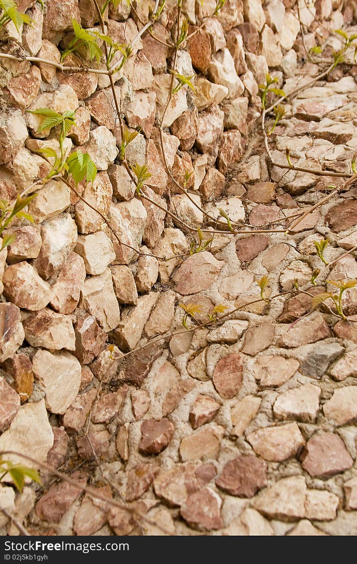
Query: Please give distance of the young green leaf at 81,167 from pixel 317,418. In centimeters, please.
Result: 59.5
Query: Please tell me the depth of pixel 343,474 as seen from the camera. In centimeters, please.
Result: 95.6
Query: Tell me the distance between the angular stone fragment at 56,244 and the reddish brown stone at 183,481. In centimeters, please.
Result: 46.1
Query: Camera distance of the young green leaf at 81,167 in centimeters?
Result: 106.4
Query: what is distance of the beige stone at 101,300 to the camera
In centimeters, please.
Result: 118.8
